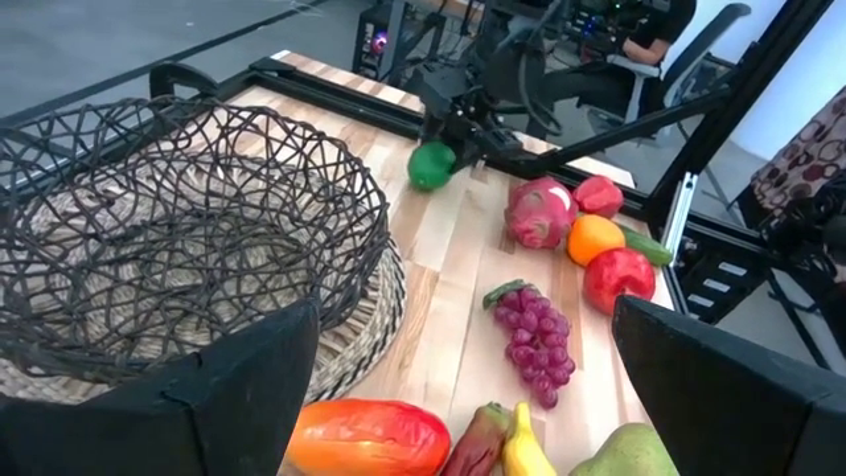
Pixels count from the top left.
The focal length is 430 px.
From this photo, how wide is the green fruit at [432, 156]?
Just about 6.2 cm.
